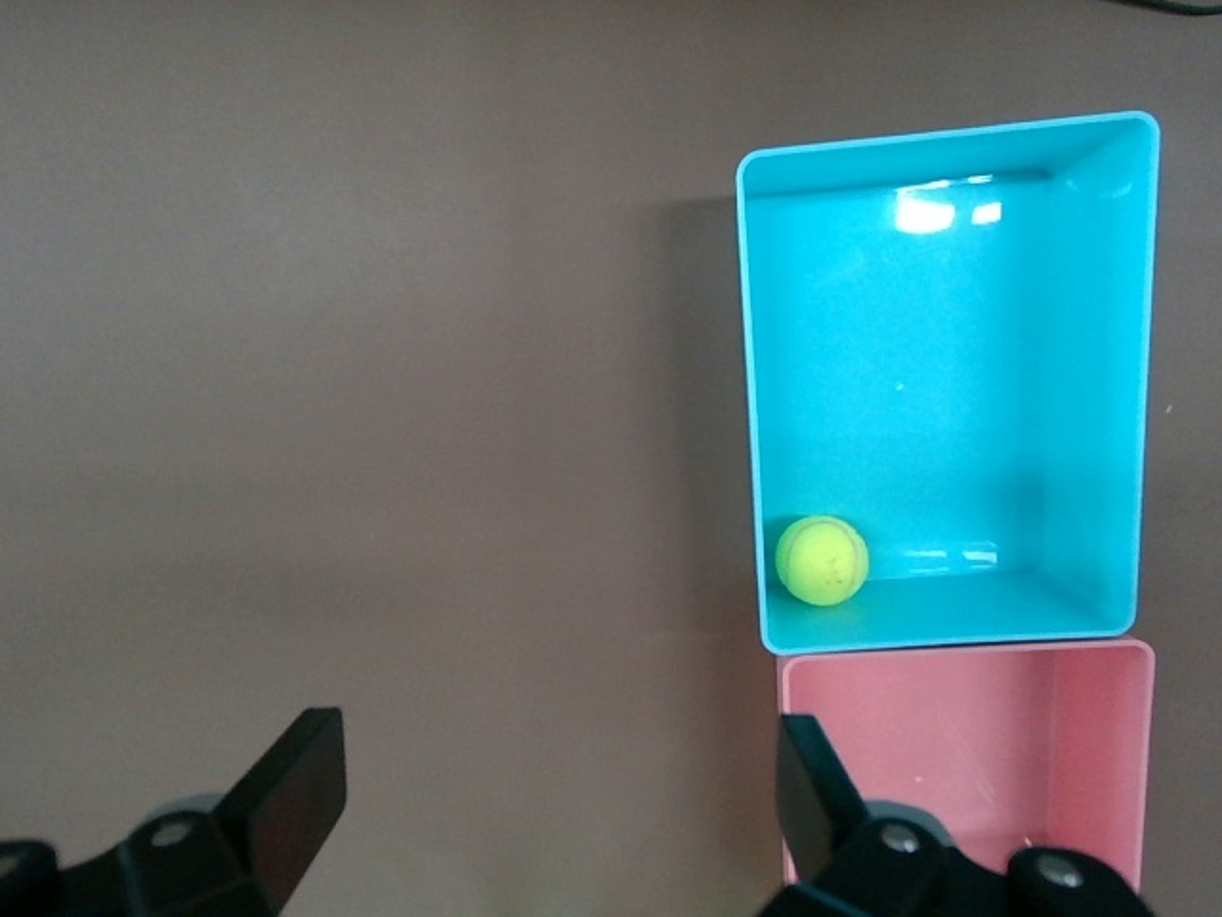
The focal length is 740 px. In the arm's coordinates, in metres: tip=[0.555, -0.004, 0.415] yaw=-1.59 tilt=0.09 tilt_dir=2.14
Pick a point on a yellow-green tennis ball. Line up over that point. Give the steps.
Yellow-green tennis ball: pixel (821, 549)
Going straight down, the gripper lands at: (639, 447)
Error right in the image ≈ 0.132 m
Error up in the image ≈ -0.065 m
Image right, in the arm's axes = (cos(yaw), sin(yaw)) = (cos(-1.59), sin(-1.59)) = (-0.019, -1.000)
Image up, in the arm's axes = (-sin(yaw), cos(yaw)) = (1.000, -0.019)
Move = error right × image right + error up × image up = 0.132 × (-0.019, -1.000) + (-0.065) × (1.000, -0.019) = (-0.068, -0.131) m
Goal = tip + move = (0.555, -0.004) + (-0.068, -0.131) = (0.487, -0.135) m
Distance to move = √((-0.068)² + (-0.131)²) = 0.148 m
Already lined up (within 0.02 m)? 0.148 ≥ 0.02, so no
